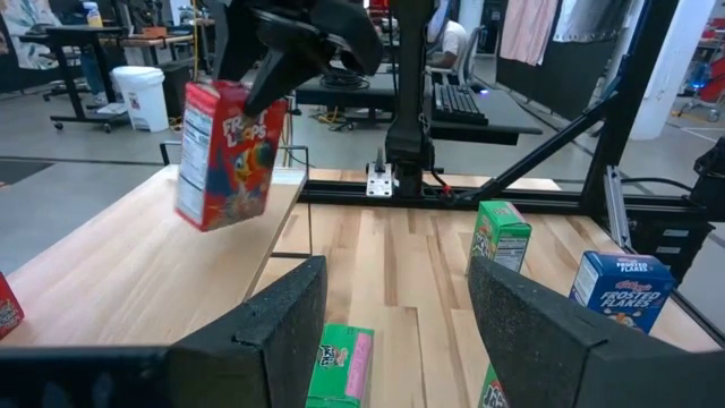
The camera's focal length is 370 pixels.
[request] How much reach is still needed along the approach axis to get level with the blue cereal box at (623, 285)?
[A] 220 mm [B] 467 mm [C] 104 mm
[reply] [A]
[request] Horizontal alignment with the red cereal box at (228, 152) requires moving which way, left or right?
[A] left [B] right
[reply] [A]
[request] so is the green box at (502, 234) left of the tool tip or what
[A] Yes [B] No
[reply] [B]
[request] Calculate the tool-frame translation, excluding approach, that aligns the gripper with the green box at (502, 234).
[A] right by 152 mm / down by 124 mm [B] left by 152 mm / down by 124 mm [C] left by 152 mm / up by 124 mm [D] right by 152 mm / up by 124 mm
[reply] [A]
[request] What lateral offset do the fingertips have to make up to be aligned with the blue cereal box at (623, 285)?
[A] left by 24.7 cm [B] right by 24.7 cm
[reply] [B]
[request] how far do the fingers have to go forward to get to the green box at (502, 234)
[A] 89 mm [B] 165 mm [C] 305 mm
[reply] [C]
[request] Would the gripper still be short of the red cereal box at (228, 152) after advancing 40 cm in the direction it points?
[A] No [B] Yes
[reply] [A]
